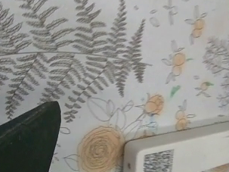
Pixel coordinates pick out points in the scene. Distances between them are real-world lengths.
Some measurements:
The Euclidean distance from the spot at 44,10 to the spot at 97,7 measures 3.6 cm.
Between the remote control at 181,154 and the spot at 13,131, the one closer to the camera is the spot at 13,131.
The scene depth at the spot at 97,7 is 20.6 cm.
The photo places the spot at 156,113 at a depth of 25.1 cm.
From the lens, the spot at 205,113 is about 28.0 cm away.
